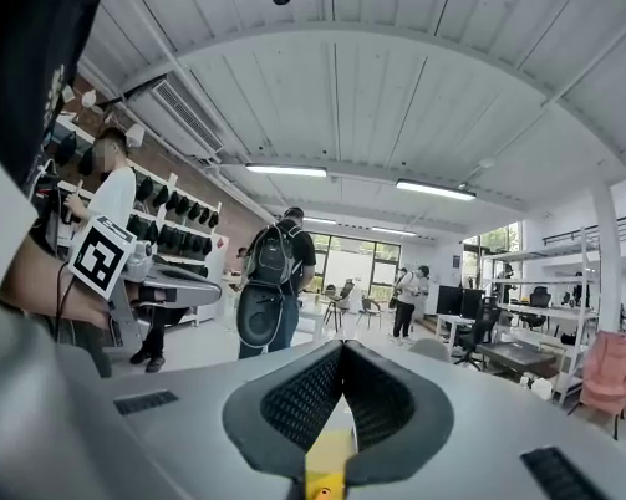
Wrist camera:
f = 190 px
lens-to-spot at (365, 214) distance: 4.47 m
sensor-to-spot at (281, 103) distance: 1.83 m
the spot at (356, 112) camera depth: 1.74 m
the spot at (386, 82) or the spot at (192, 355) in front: The spot at (386, 82)
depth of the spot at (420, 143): 1.89 m
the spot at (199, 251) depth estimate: 2.75 m
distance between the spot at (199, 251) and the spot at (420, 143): 3.44 m
